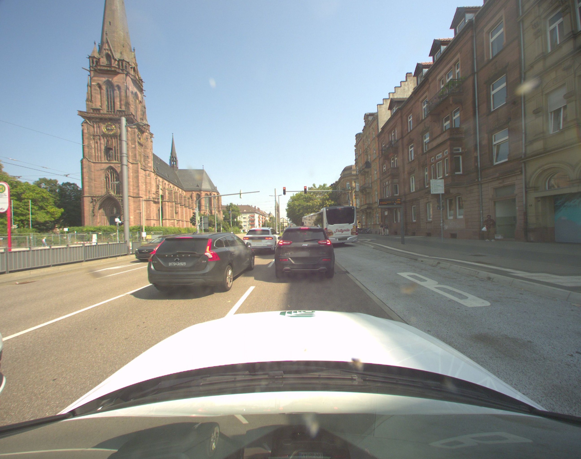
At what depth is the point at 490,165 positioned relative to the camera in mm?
15027

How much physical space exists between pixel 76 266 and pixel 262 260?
890 cm

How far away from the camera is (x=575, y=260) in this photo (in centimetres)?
709

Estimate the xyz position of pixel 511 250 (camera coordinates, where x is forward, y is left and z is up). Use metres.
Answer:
(9.88, -9.86, -1.02)

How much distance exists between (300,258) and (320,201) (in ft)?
190

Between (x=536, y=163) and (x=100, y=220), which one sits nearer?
(x=536, y=163)

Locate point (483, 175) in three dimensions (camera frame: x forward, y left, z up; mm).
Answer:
(15600, -13529, 3722)

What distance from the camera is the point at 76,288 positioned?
6.35 meters

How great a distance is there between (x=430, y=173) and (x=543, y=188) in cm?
815

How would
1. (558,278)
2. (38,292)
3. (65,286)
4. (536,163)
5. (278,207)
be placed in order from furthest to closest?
(278,207), (536,163), (65,286), (38,292), (558,278)

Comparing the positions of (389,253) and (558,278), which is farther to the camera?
(389,253)

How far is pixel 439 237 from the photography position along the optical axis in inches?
783

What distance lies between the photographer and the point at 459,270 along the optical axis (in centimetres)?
644

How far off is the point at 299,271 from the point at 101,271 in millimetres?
9200

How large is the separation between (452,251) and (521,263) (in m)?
4.25

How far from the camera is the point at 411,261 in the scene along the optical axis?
28.1 feet

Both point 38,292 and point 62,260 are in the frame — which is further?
point 62,260

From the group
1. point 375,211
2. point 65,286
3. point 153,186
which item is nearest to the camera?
point 65,286

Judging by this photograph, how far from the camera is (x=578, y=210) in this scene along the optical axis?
11008mm

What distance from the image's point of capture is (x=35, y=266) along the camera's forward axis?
8.97m

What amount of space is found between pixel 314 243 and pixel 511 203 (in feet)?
55.5

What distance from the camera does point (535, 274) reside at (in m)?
5.22

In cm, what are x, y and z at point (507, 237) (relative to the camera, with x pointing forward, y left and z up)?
(1473, -1442, -63)
